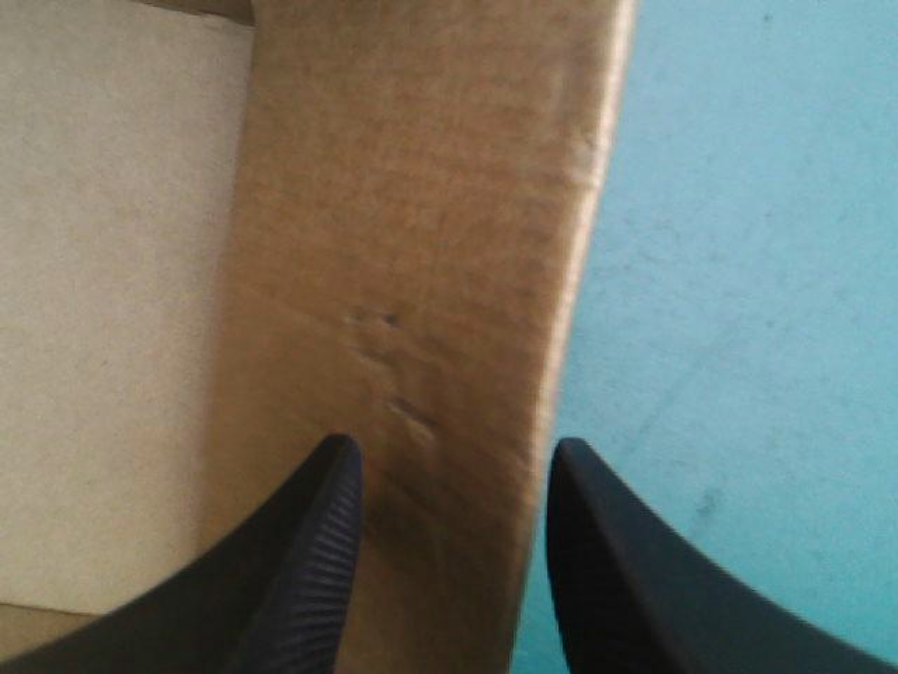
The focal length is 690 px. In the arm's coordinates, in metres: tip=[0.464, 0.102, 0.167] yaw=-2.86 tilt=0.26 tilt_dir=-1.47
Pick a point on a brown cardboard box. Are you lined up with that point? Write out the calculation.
Brown cardboard box: pixel (338, 323)
Going straight down, the gripper lands at: (455, 486)
Error right in the picture ≈ -0.023 m
Error up in the picture ≈ 0.024 m
Picture right, in the arm's axes = (cos(yaw), sin(yaw)) = (cos(-2.86), sin(-2.86)) = (-0.961, -0.278)
Picture up, in the arm's axes = (-sin(yaw), cos(yaw)) = (0.278, -0.961)
Move = error right · picture right + error up · picture up = -0.023 · (-0.961, -0.278) + 0.024 · (0.278, -0.961) = (0.029, -0.017) m
Goal = tip + move = (0.464, 0.102) + (0.029, -0.017) = (0.493, 0.085) m
Distance to move = √(0.029² + (-0.017)²) = 0.034 m
Lined up (within 0.02 m)? 0.034 ≥ 0.02, so no
